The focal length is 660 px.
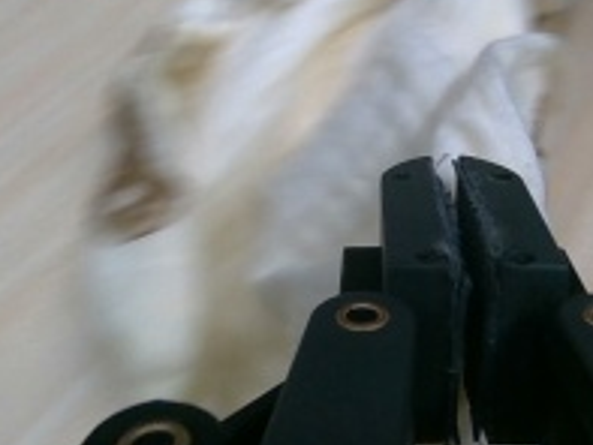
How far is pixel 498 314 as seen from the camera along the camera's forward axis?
3.01 inches

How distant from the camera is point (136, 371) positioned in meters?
0.17

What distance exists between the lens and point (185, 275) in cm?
16.9

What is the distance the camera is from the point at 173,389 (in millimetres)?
164

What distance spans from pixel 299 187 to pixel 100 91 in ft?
0.30

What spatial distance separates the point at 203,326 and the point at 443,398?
0.298 feet

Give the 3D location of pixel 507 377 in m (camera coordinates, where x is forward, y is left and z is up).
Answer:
(0.077, -0.025, -0.019)

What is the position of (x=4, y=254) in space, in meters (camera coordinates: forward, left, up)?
(0.191, 0.078, -0.008)

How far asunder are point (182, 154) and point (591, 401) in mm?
140

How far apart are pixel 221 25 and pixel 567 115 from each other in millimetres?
116

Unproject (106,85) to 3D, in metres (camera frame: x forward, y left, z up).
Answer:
(0.220, 0.061, 0.045)

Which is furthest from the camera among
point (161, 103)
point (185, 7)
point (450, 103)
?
point (185, 7)

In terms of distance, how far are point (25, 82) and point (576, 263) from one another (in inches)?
7.15

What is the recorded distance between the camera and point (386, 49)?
171 millimetres

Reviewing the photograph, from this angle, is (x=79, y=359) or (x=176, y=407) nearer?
(x=176, y=407)

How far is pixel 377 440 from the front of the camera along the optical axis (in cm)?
5.7

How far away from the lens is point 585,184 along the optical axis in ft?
0.63

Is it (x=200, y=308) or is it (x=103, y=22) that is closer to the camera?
(x=200, y=308)

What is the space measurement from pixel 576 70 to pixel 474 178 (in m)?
0.14

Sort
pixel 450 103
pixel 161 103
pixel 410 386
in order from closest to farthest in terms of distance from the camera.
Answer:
1. pixel 410 386
2. pixel 450 103
3. pixel 161 103

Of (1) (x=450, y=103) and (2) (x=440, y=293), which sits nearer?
(2) (x=440, y=293)

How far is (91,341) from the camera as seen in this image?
17.8 cm

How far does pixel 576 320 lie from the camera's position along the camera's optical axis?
70mm
